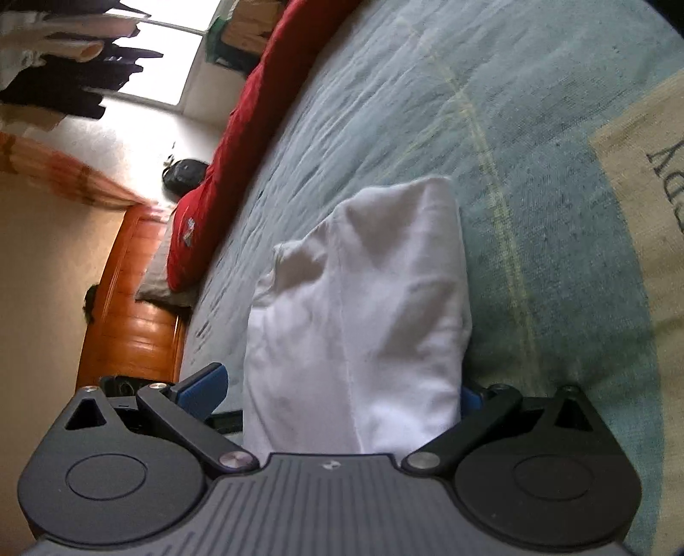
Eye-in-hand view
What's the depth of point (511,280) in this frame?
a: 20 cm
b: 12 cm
b
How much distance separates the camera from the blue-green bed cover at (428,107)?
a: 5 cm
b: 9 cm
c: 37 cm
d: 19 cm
d
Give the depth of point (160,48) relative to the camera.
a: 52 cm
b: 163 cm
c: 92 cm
b
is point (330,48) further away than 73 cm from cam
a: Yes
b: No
b
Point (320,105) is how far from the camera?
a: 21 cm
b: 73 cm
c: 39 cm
c
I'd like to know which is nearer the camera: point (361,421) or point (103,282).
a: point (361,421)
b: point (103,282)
a
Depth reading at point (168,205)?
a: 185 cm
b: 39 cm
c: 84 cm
a
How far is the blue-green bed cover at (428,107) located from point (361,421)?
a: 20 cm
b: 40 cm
a
